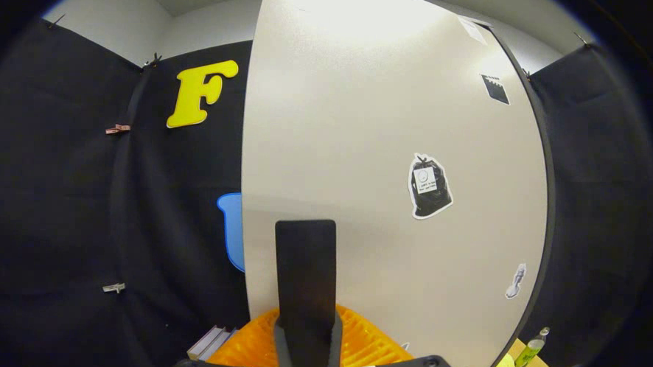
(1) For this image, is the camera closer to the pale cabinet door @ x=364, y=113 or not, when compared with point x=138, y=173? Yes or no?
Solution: yes
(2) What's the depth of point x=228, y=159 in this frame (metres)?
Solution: 0.742
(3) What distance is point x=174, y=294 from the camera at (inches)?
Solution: 26.4
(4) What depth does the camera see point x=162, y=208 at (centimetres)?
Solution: 70.0
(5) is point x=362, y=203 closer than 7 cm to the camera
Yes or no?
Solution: no
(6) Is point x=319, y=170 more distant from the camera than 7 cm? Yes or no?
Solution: yes
